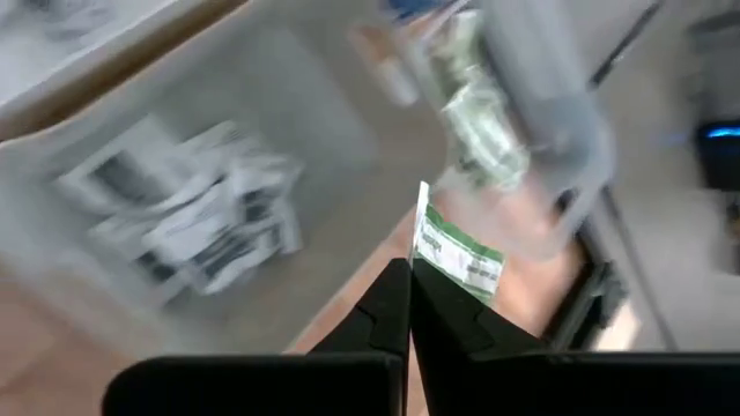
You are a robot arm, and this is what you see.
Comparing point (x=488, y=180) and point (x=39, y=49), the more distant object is point (x=488, y=180).
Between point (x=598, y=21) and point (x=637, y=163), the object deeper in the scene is point (x=637, y=163).
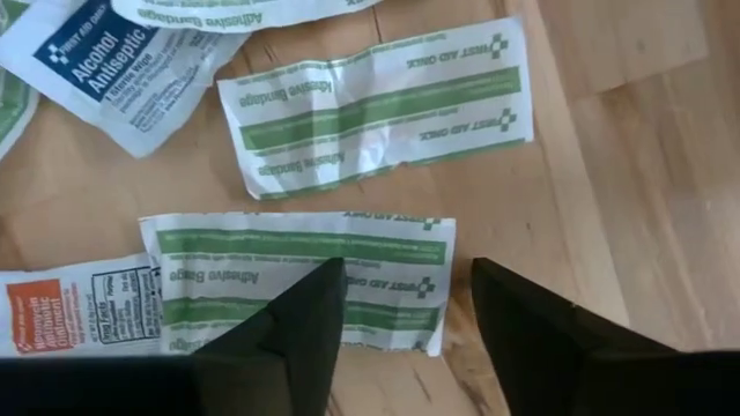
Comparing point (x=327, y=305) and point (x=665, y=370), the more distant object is point (x=327, y=305).
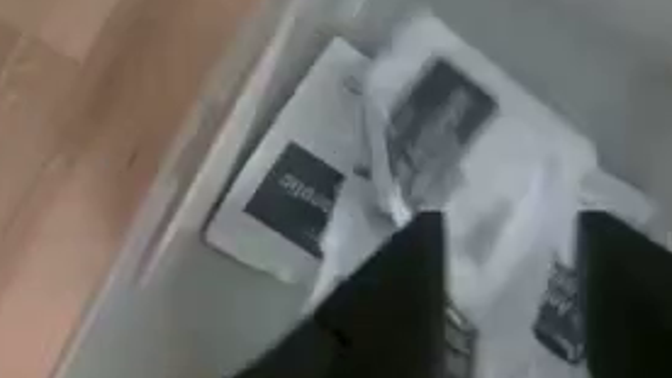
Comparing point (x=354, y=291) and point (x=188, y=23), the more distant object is point (x=188, y=23).
